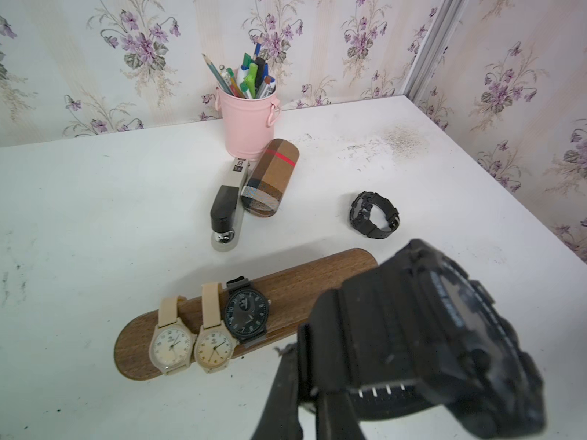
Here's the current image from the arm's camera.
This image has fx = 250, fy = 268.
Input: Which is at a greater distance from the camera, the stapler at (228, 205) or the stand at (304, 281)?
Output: the stapler
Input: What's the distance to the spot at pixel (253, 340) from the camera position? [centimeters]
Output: about 22.5 centimetres
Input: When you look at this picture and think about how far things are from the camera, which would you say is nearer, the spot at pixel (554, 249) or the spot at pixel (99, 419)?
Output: the spot at pixel (99, 419)
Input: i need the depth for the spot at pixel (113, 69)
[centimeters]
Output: about 43.3 centimetres
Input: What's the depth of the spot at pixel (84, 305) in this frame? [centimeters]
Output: about 30.4 centimetres
